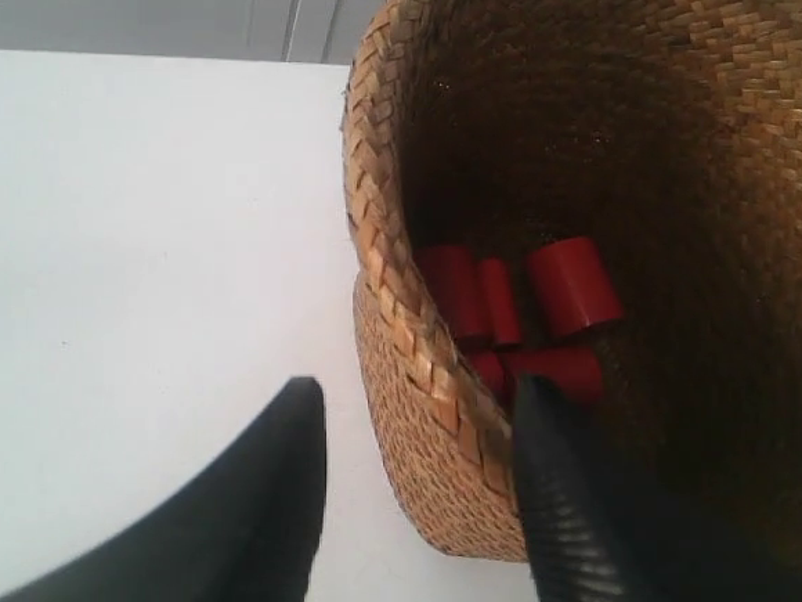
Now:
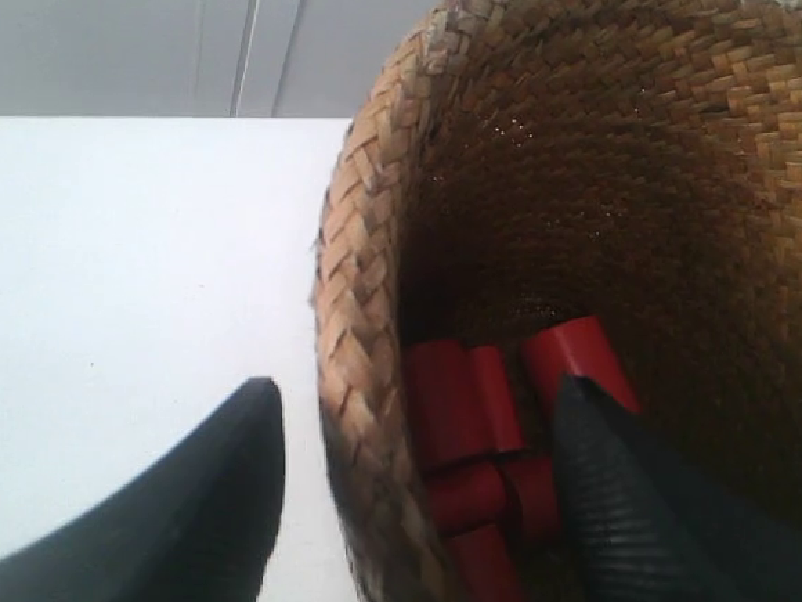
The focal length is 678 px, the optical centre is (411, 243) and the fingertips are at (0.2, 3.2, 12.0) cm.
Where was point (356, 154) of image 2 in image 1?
[374, 34]
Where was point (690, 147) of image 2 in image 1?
[662, 76]
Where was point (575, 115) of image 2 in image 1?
[562, 44]
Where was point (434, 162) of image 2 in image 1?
[439, 66]
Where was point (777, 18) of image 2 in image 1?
out of view
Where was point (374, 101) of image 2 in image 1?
[389, 1]
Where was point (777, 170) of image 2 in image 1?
[735, 97]
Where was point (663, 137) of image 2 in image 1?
[638, 67]
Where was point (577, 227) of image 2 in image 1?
[571, 153]
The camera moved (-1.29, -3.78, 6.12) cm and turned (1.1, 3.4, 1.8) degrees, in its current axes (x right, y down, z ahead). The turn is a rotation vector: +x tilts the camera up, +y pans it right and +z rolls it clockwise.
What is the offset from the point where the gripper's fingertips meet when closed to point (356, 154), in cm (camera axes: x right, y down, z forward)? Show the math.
Same point in image 1: (374, 34)
Lens distortion: small
Corrected for the turn = (374, 34) rotated by (-1.1, -3.4, -1.8) degrees = (327, 49)
Parallax in y = 49 - 154 = -105 px
Pixels from centre = 49 - 243 = -194 px
Depth = (focal length × move down - pixels from centre × move ahead) / parallax = (678 × (-3.78) - (-194) × 6.12) / (-105) = (-2562.84 - (-1187.28)) / (-105) = -1375.56 / (-105) = 13.1 cm
Right of the camera = (x - centre x) × depth / focal length = (356 - 411) × 13.1 / 678 = -1.1 cm
Down from the camera = (y - centre y) × depth / focal length = (154 - 243) × 13.1 / 678 = -1.7 cm
Offset = (right, down, depth) - fingertips = (-1.1, -1.7, 13.1) - (0.2, 3.2, 12.0) = (-1.3, -4.9, 1.1) cm
Between the fingers? no
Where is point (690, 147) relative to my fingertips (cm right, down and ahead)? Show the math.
Same point in image 1: (662, 76)
Lens distortion: small
Corrected for the turn = (662, 76) rotated by (-1.1, -3.4, -1.8) degrees = (611, 86)
Parallax in x = 611 - 690 = -79 px
Pixels from centre = 611 - 411 = 200 px
Depth = (focal length × move right - pixels from centre × move ahead) / parallax = (678 × (-1.29) - 200 × 6.12) / (-79) = (-874.62 - 1224) / (-79) = -2098.62 / (-79) = 26.6 cm
Right of the camera = (x - centre x) × depth / focal length = (690 - 411) × 26.6 / 678 = 10.9 cm
Down from the camera = (y - centre y) × depth / focal length = (147 - 243) × 26.6 / 678 = -3.8 cm
Offset = (right, down, depth) - fingertips = (10.9, -3.8, 26.6) - (0.2, 3.2, 12.0) = (10.7, -7.0, 14.6) cm
Between the fingers? no
